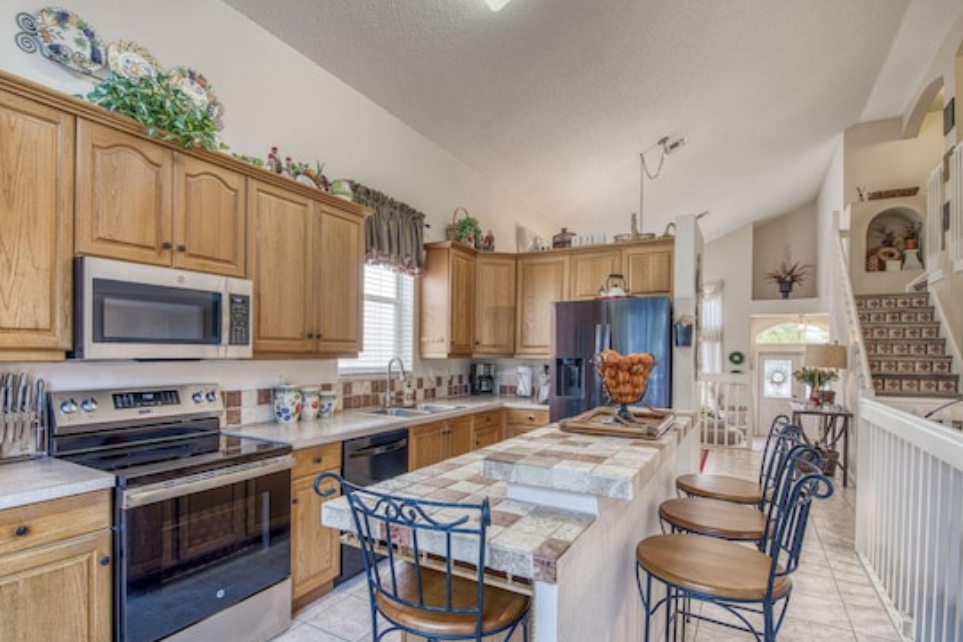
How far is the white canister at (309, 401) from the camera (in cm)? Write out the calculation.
Opposite edges: (311, 386), (310, 419)
Actual size ≈ 20.6 cm
Size in pixels = √((311 - 310)² + (419 - 386)²) = 33 px
Focal length ≈ 500 px
Distance from the camera = focal length × actual size / size in pixels = 500 × 20.6 / 33 = 312.1 cm
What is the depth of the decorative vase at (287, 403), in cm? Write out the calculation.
Opposite edges: (287, 384), (287, 423)
Actual size ≈ 22.9 cm
Size in pixels = 423 - 384 = 39 px
Distance from the camera = focal length × actual size / size in pixels = 500 × 22.9 / 39 = 293.6 cm
